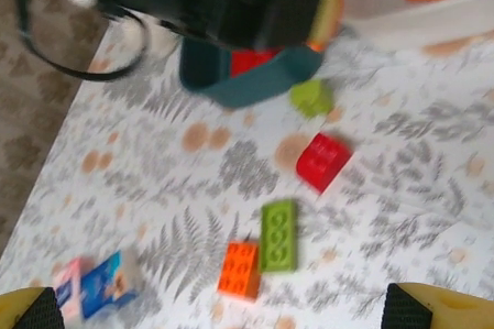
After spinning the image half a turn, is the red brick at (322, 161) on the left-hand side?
yes
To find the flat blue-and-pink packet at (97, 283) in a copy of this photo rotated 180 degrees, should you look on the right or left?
right
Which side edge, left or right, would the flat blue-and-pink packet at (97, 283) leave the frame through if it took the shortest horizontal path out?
left
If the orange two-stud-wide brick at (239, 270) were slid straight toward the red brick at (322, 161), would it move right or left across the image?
right
